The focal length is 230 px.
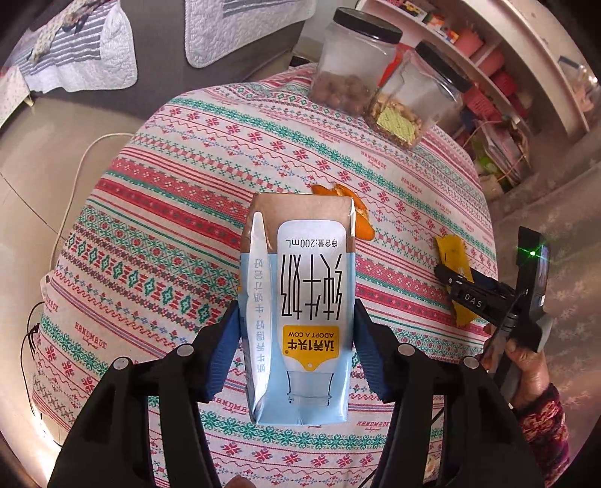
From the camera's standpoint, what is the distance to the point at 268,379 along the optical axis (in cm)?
9.6

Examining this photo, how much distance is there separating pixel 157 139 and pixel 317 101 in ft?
0.746

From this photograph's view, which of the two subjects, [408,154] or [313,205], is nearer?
[313,205]

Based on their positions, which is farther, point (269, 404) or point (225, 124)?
point (225, 124)

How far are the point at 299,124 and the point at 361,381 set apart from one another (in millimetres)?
302

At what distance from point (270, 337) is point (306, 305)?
0.023m

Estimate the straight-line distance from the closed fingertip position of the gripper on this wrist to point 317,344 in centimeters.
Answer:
3.4

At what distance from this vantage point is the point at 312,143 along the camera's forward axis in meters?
0.258

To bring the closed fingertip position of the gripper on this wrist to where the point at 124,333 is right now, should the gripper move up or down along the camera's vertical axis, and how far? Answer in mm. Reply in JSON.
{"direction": "down", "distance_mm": 36}

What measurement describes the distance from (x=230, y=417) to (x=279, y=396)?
99 millimetres

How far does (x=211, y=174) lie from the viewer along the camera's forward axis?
0.689 ft

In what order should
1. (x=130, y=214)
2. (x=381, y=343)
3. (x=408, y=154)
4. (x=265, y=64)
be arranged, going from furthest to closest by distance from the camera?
1. (x=265, y=64)
2. (x=408, y=154)
3. (x=130, y=214)
4. (x=381, y=343)

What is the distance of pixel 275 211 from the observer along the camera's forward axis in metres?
0.108

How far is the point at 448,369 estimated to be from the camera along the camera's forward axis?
63 millimetres

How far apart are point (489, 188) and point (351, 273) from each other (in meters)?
1.022

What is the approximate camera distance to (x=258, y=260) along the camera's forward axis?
106 millimetres

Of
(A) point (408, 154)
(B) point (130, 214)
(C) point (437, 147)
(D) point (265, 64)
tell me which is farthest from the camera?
(D) point (265, 64)

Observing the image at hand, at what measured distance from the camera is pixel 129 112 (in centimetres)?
43.4

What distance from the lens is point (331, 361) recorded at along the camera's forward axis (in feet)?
0.320

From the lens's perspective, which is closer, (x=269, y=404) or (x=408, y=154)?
(x=269, y=404)

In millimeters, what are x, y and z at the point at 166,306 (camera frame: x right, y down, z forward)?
(-105, 47, 163)

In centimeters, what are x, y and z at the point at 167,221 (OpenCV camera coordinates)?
(-11.4, -2.4, 18.3)

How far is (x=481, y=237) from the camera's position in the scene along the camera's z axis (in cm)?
32.2

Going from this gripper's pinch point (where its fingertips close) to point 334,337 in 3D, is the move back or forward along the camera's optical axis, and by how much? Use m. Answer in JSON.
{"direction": "back", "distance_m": 0.031}

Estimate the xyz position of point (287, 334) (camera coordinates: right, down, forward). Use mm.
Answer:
(-4, 39, 101)

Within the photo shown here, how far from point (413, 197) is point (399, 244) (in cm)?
8.8

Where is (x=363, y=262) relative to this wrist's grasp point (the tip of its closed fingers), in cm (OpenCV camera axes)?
(7.0, -2.1, 10.1)
